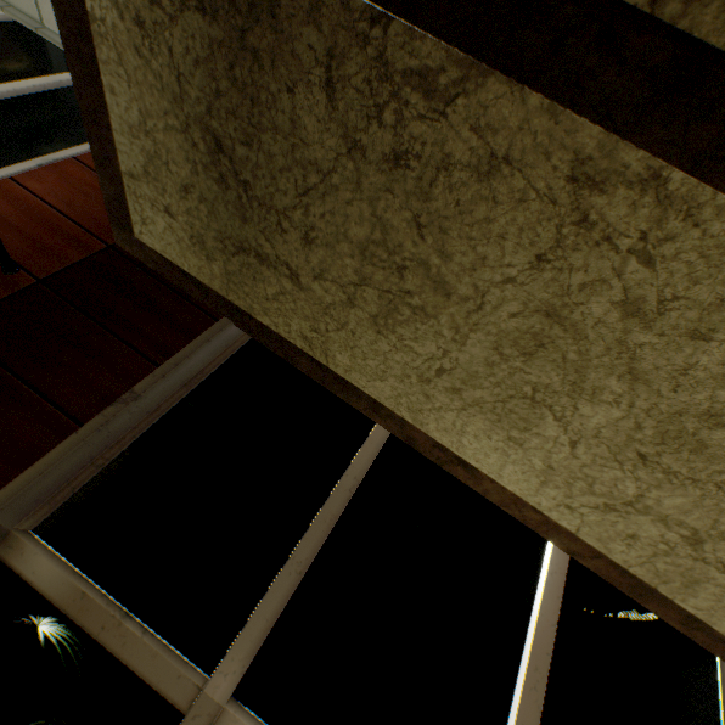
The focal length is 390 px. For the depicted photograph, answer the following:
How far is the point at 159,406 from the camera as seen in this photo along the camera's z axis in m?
2.35

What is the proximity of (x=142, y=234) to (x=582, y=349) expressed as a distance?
2604 millimetres

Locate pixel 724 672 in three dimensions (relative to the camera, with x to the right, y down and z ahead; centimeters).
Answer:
(224, 191, 244)

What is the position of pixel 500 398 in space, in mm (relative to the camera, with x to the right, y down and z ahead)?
(661, 171, 1878)

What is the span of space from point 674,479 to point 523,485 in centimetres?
70

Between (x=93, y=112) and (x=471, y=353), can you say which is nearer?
(x=471, y=353)

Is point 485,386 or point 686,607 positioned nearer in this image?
point 485,386

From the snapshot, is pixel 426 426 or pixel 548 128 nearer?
pixel 548 128

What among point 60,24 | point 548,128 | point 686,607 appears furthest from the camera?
point 686,607

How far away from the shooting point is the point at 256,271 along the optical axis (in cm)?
219

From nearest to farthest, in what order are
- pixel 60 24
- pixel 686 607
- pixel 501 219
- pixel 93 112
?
pixel 501 219 < pixel 60 24 < pixel 93 112 < pixel 686 607

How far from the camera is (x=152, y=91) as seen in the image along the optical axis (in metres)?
1.75

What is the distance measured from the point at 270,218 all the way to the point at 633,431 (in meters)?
1.86

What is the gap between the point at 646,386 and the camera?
148 centimetres

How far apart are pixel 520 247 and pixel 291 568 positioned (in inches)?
73.6

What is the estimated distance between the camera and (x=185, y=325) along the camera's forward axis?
2.54 metres

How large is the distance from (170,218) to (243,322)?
2.43 feet

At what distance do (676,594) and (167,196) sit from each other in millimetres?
3546

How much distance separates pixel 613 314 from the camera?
54.2 inches

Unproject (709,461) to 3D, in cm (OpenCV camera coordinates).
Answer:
(136, 39, 155)

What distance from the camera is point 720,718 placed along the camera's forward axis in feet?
7.53

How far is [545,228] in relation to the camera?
1308 millimetres

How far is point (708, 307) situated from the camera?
4.01ft
